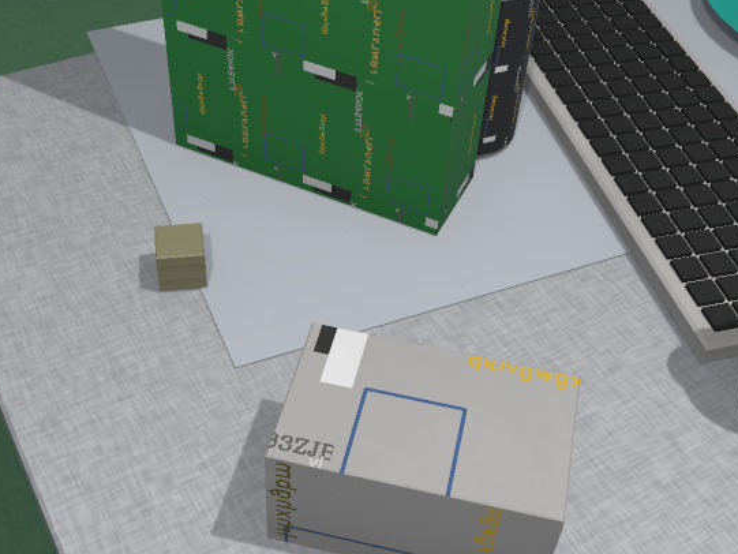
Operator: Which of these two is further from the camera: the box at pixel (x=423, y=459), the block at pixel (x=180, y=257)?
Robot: The block.
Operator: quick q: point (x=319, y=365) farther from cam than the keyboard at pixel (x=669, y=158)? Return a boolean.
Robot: False
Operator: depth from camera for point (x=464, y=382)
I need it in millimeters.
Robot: 464 mm.
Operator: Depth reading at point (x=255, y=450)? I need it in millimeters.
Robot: 512 mm.
